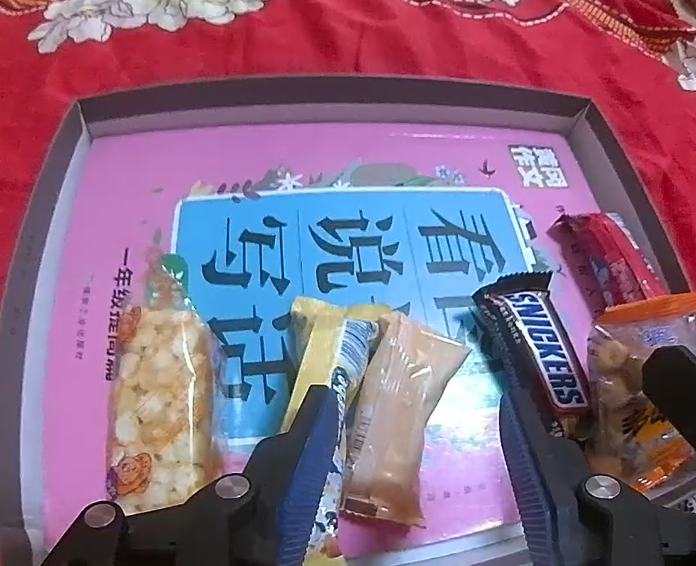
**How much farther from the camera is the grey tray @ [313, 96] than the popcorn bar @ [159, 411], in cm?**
10.6 centimetres

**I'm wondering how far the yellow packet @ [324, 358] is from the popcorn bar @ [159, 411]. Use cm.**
5.6 centimetres

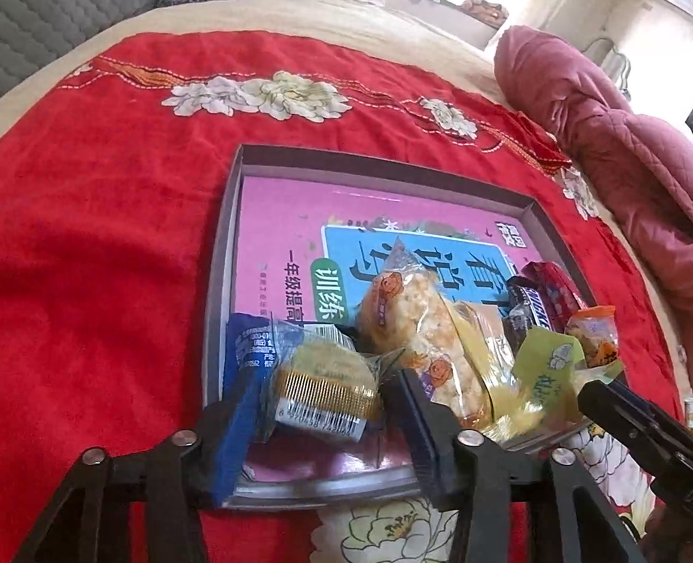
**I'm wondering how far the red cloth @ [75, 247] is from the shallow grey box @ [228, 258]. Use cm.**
9.7 centimetres

